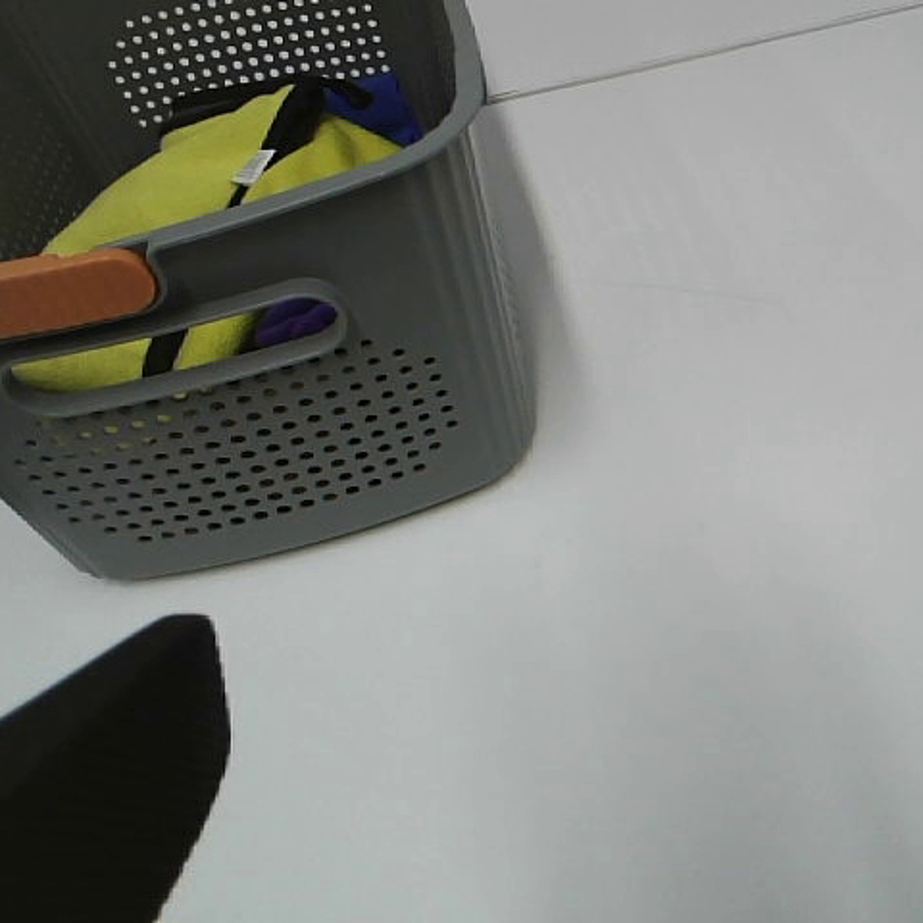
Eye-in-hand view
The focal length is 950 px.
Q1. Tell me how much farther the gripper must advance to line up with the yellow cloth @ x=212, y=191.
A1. About 373 millimetres.

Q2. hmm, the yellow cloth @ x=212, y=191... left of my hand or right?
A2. Going by the photo, left.

